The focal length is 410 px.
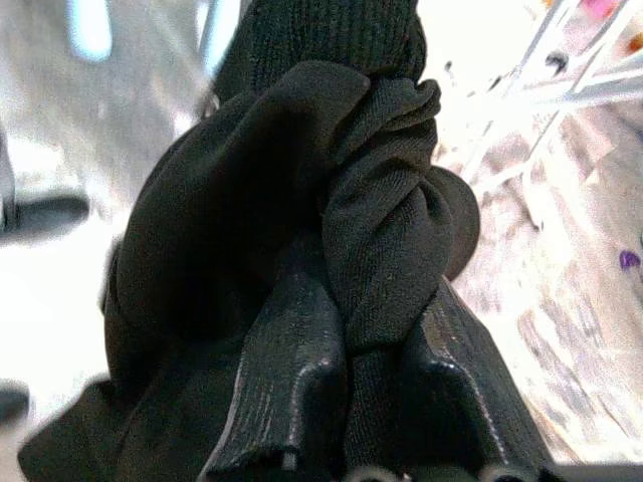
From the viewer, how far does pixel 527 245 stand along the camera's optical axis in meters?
1.19

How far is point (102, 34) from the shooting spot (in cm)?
82.7

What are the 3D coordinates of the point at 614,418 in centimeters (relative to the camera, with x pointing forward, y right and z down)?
(113.0, 81.2, 50.5)

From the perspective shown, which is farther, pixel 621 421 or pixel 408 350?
pixel 621 421

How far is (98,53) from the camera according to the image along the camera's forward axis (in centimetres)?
84.8

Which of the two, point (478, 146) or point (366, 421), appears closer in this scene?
point (366, 421)

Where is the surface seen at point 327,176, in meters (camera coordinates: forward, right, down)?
(0.077, 0.001, -0.011)

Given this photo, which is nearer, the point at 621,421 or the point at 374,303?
the point at 374,303

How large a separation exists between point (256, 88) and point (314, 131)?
24 millimetres

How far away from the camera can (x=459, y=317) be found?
0.06 meters

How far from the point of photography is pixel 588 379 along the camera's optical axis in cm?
113.3

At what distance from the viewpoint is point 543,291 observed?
1.16m

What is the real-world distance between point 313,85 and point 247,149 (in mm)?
17

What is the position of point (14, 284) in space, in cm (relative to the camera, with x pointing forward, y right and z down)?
(67.7, -51.3, 8.0)

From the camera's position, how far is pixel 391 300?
6.3cm

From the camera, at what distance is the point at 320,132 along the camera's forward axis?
7.3 cm

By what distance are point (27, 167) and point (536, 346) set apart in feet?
4.06

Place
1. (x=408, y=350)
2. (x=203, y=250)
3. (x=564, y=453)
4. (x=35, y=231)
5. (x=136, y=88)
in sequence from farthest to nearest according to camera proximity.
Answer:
(x=564, y=453), (x=136, y=88), (x=35, y=231), (x=203, y=250), (x=408, y=350)

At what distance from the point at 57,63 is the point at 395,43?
37.97 inches

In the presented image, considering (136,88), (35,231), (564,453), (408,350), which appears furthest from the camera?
(564,453)

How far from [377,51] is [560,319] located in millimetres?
1297

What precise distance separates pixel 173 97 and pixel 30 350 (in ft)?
1.84

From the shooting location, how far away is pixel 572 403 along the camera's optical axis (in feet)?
3.56
